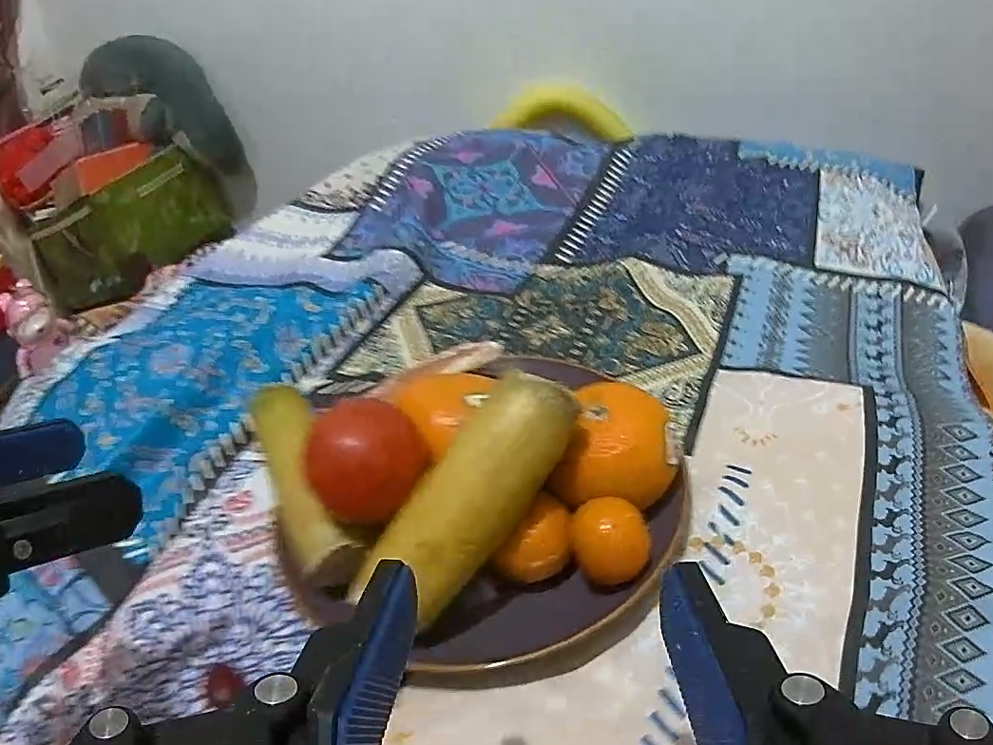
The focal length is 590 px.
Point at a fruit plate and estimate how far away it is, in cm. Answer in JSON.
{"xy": [501, 630], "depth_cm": 21.8}
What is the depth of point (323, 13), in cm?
108.8
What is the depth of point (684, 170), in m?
0.511
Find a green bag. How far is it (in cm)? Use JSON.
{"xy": [162, 210], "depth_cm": 124.6}
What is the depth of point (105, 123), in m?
1.056
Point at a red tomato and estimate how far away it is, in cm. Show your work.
Pixel: (363, 459)
Edge pixels: (320, 500), (405, 415)
Apparent size = √((405 − 320)² + (500 − 415)²) = 120 px
Physical size ≈ 4.6 cm
Depth = focal length × physical size ÷ apparent size = 590 × 4.6 ÷ 120 = 22.6 cm
